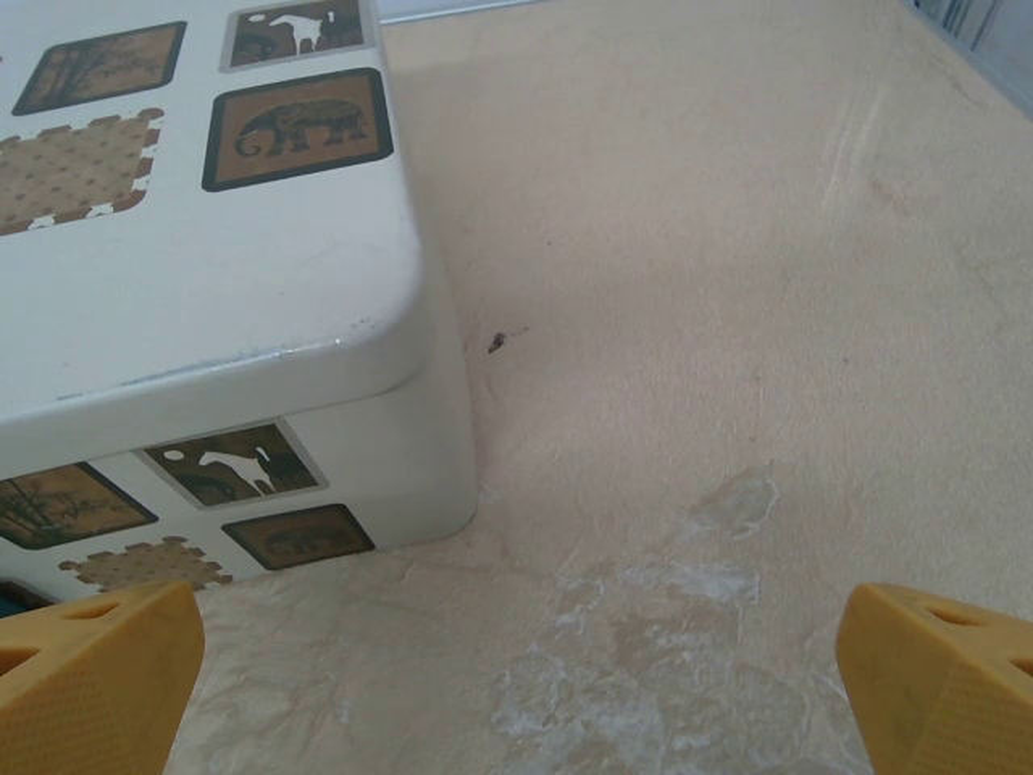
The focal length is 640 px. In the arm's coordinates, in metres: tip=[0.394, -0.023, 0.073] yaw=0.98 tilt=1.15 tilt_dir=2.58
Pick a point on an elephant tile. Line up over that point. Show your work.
Elephant tile: at (320, 121)
Going straight down, the gripper lands at: (541, 708)
Error right in the image ≈ -0.040 m
Error up in the image ≈ 0.098 m
Image right, in the arm's axes = (cos(yaw), sin(yaw)) = (cos(0.98), sin(0.98)) = (0.557, 0.830)
Image up, in the arm's axes = (-sin(yaw), cos(yaw)) = (-0.830, 0.557)
Move = error right × image right + error up × image up = -0.040 × (0.557, 0.830) + 0.098 × (-0.830, 0.557) = (-0.104, 0.021) m
Target = tip + move = (0.394, -0.023) + (-0.104, 0.021) = (0.290, -0.002) m
Distance to move = √((-0.104)² + 0.021²) = 0.106 m
Lined up before the move (within 0.02 m)? 0.106 ≥ 0.02, so no
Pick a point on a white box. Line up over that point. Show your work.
White box: at (234, 402)
Going straight down, the gripper lands at: (541, 708)
Error right in the image ≈ -0.046 m
Error up in the image ≈ 0.031 m
Image right, in the arm's axes = (cos(yaw), sin(yaw)) = (cos(0.98), sin(0.98)) = (0.557, 0.830)
Image up, in the arm's axes = (-sin(yaw), cos(yaw)) = (-0.830, 0.557)
Move = error right × image right + error up × image up = -0.046 × (0.557, 0.830) + 0.031 × (-0.830, 0.557) = (-0.051, -0.021) m
Target = tip + move = (0.394, -0.023) + (-0.051, -0.021) = (0.343, -0.044) m
Distance to move = √((-0.051)² + (-0.021)²) = 0.055 m
Lined up before the move (within 0.02 m)? 0.055 ≥ 0.02, so no
